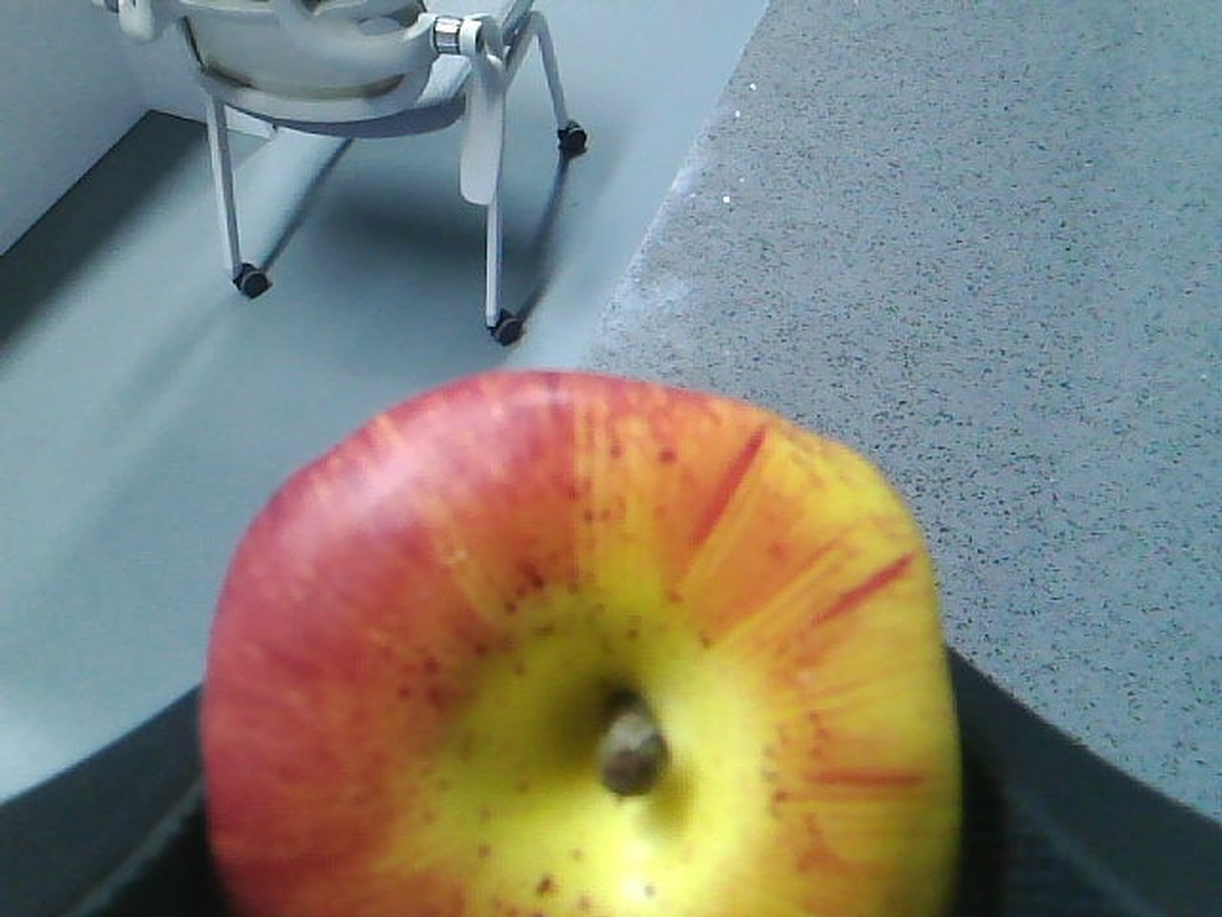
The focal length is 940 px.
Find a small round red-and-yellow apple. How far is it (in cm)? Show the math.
Position in the image: (575, 644)
Edges: (212, 644), (942, 644)
Size in the image = 942 - 212 = 730 px
Actual size ~ 6.2 cm
Distance = focal length * actual size / size in the image = 940 * 6.2 / 730 = 8.0 cm
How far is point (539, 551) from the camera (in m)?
0.080
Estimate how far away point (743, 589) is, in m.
0.080
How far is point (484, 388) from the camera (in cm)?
8.6
